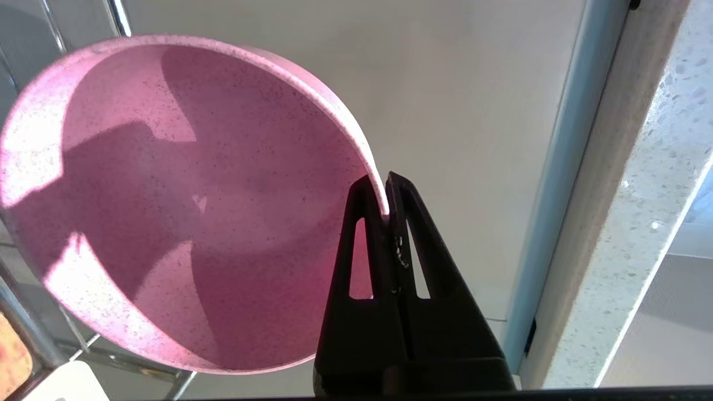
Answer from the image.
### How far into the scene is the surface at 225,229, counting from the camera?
Around 18.9 centimetres.

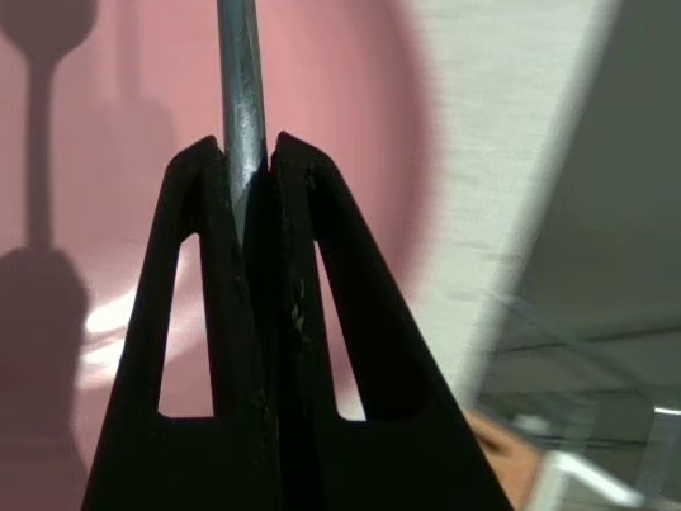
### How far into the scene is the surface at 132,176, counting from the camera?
Around 20.3 centimetres.

